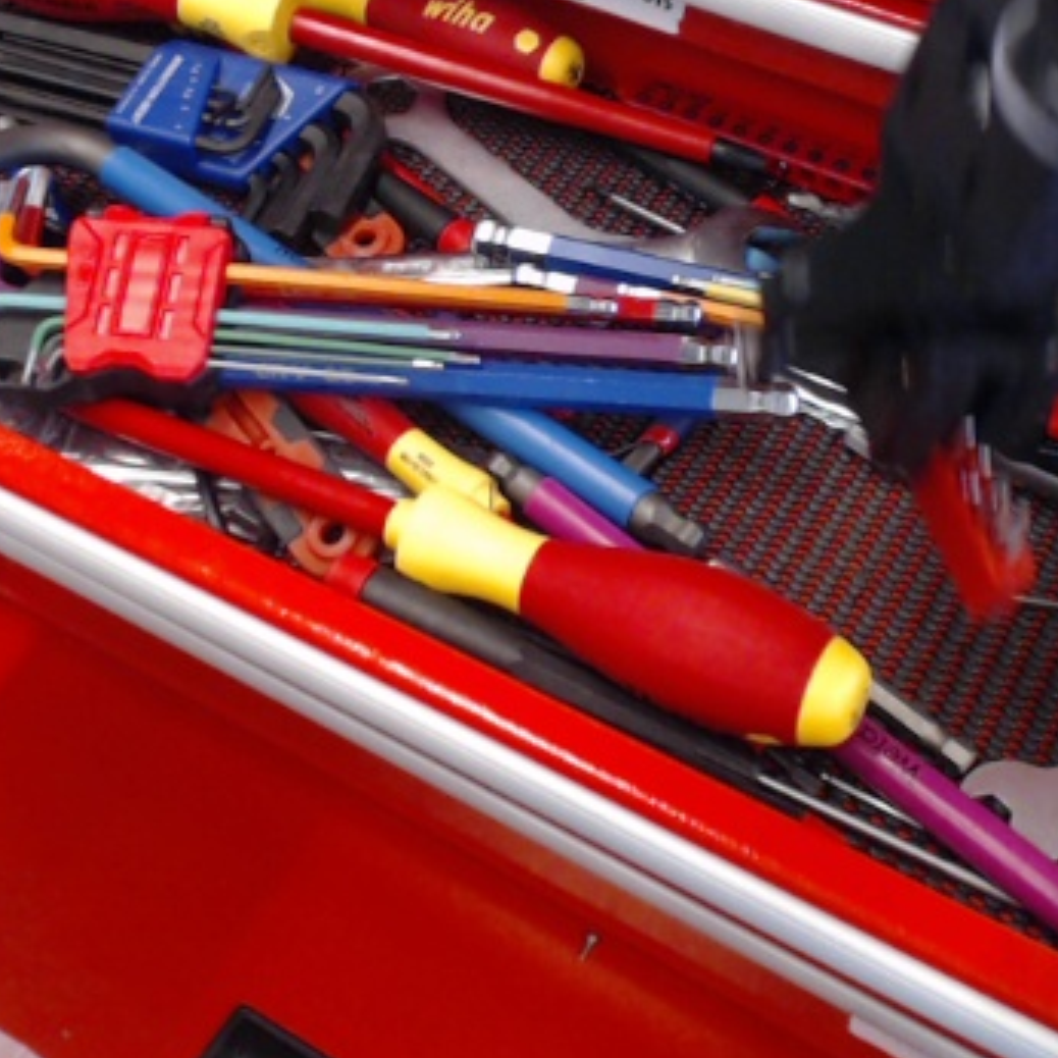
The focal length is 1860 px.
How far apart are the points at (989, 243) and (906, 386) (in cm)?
3.5
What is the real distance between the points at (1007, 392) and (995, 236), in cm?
6.1
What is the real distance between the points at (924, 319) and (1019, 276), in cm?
2.2
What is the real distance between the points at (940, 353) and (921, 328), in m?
0.006
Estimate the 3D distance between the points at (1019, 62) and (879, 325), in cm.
6.4
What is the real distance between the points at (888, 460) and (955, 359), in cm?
3.6
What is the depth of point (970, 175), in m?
0.328
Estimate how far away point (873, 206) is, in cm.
34.3
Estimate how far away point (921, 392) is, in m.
0.347
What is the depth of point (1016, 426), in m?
0.376
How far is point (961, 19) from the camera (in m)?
0.321
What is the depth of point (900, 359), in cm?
34.8
